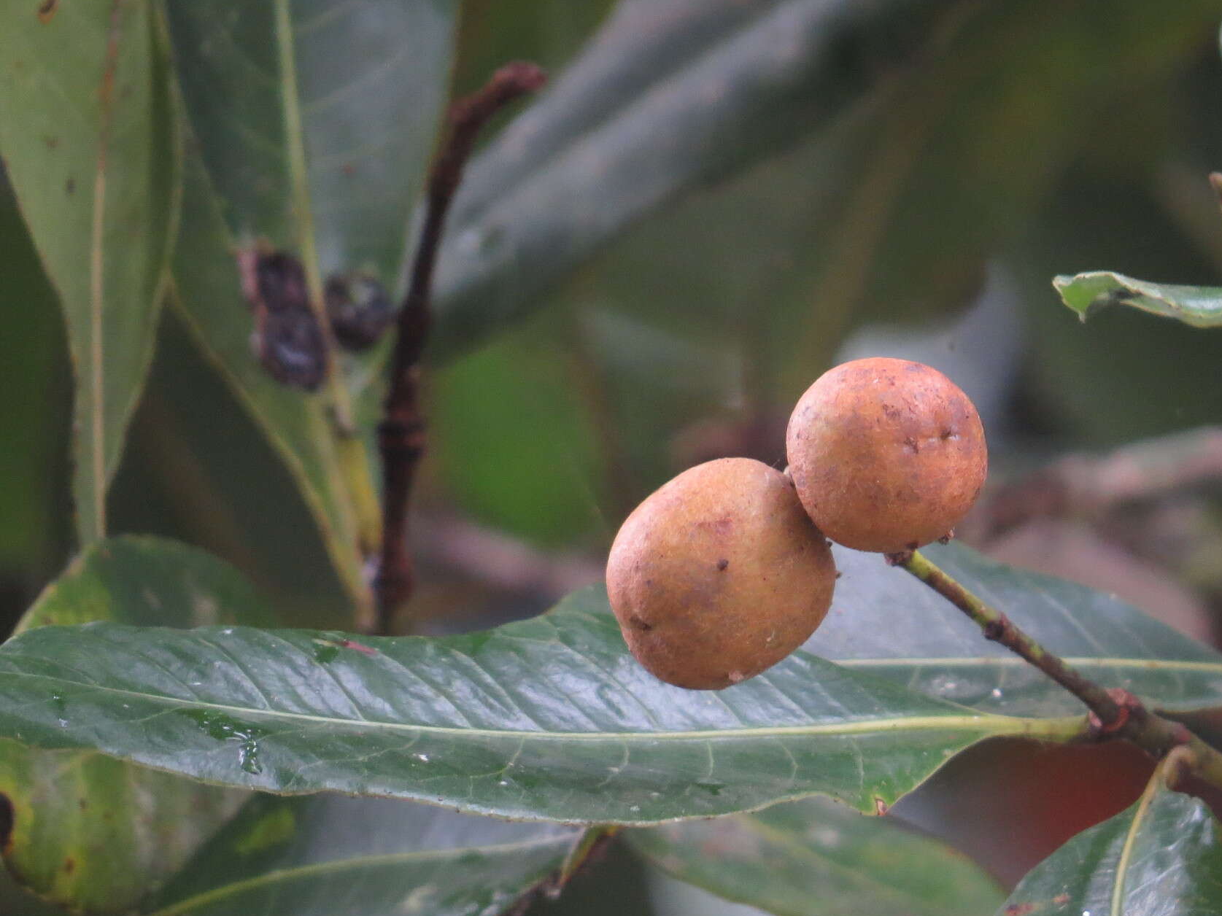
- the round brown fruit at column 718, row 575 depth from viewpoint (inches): 6.8
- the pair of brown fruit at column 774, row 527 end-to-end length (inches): 1.5
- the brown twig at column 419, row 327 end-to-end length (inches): 2.8
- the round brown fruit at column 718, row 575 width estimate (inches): 0.8
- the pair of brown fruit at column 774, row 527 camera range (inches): 6.9
